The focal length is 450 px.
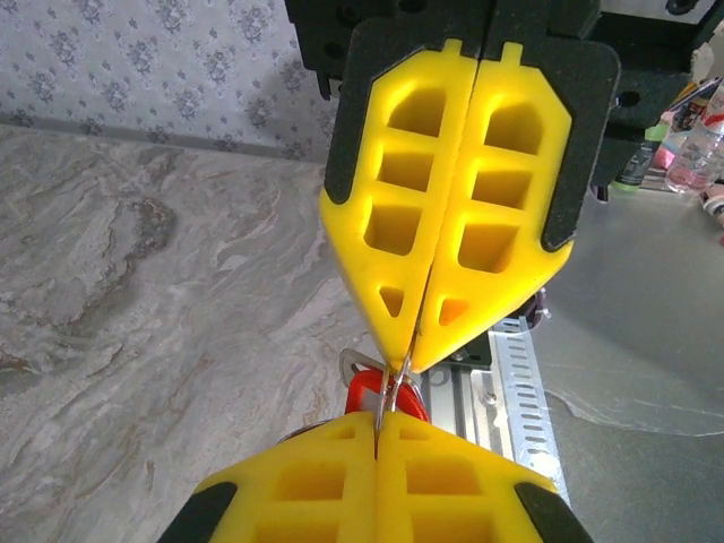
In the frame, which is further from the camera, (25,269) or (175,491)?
(25,269)

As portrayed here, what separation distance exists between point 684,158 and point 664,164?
0.157 feet

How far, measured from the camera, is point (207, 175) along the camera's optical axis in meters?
0.622

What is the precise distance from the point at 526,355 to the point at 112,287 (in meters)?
0.433

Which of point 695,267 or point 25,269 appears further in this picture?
point 695,267

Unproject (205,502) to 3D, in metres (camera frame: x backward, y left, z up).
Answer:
(-0.060, 0.022, -0.031)

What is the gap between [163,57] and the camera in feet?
2.168

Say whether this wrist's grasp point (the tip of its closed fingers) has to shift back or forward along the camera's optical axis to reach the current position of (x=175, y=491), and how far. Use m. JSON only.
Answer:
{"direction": "forward", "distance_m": 0.233}

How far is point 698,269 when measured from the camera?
57.7 centimetres

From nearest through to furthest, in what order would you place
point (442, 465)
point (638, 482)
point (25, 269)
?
point (442, 465) < point (638, 482) < point (25, 269)

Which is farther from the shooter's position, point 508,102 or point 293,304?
point 293,304

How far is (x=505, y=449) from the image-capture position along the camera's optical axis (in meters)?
0.376

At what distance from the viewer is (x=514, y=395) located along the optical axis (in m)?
0.415

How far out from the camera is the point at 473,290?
0.087 m

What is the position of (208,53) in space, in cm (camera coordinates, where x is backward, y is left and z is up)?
(-65.2, 23.5, 32.4)

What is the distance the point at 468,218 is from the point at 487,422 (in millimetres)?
349

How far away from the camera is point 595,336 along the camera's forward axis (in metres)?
0.478

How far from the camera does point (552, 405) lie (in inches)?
16.18

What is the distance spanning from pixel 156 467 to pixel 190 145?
575mm

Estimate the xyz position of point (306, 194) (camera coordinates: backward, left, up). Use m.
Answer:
(-0.613, 0.085, 0.108)

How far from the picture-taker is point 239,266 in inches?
19.72

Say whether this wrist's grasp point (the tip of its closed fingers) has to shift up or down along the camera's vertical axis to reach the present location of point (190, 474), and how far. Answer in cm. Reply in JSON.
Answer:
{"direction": "down", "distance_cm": 11.9}

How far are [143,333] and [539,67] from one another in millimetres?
431

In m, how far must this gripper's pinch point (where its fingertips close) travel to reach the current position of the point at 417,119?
0.068

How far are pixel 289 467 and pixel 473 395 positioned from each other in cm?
36.8

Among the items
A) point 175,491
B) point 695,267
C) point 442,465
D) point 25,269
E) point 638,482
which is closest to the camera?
point 442,465

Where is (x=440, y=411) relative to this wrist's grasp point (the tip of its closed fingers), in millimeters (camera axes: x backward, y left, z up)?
(-304, -64, -89)
